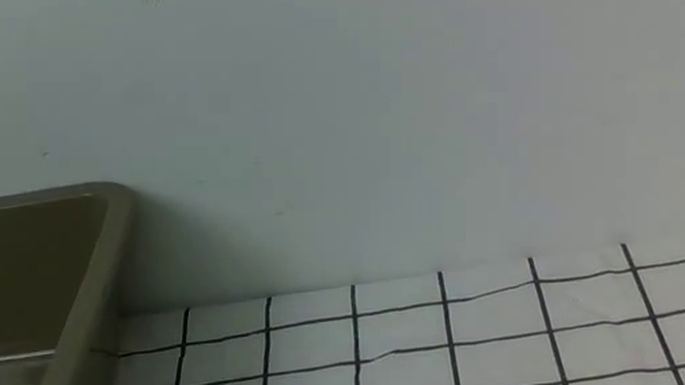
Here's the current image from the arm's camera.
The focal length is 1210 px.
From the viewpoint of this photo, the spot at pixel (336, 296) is six hundred ninety-one millimetres away.
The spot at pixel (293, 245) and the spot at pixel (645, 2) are two hundred twenty-four millimetres apart.
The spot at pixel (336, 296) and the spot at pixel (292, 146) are ninety-four millimetres apart.
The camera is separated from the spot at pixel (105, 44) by six hundred twenty-eight millimetres.
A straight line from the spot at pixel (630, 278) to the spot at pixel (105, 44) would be two hundred ninety-nine millimetres long.
